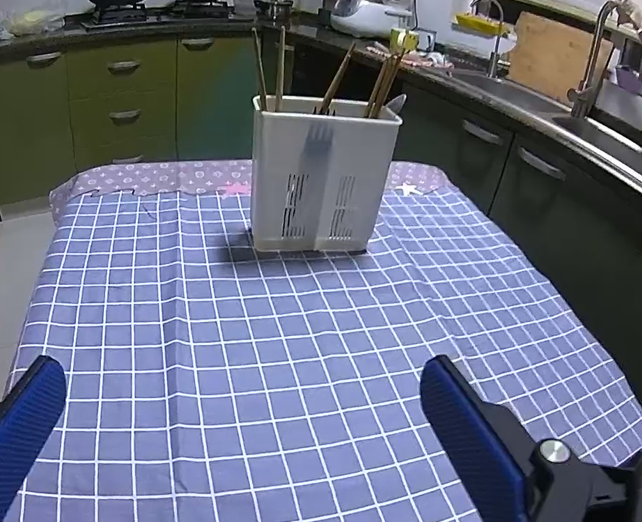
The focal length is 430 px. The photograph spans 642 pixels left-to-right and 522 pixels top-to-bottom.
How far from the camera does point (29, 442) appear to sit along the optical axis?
3.05 inches

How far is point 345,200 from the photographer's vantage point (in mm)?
448

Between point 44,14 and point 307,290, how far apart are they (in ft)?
5.936

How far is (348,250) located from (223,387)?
0.764ft

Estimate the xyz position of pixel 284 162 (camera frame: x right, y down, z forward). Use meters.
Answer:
(-0.034, -0.095, 0.404)

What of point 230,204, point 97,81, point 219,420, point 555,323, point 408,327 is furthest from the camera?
point 97,81

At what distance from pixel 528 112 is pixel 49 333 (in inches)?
43.05

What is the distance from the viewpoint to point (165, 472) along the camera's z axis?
24.9 centimetres

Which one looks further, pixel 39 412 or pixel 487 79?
pixel 487 79

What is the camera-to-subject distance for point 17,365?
0.921 ft

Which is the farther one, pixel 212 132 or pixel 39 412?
pixel 212 132

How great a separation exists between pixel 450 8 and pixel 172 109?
1291mm

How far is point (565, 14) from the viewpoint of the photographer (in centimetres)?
117.8

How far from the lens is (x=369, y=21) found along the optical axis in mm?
1520

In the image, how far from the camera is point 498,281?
1.621ft

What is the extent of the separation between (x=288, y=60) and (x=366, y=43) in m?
0.359

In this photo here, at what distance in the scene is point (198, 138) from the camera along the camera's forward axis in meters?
1.874

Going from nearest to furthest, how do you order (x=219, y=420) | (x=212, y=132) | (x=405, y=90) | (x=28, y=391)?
(x=28, y=391) < (x=219, y=420) < (x=405, y=90) < (x=212, y=132)

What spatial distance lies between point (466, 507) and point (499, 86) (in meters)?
1.255

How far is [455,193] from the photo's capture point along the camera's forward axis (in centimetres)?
67.0

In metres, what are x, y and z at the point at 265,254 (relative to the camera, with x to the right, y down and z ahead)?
(-0.060, -0.007, 0.464)

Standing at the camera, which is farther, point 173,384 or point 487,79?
point 487,79

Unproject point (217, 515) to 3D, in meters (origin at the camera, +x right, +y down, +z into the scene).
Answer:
(-0.059, 0.164, 0.235)
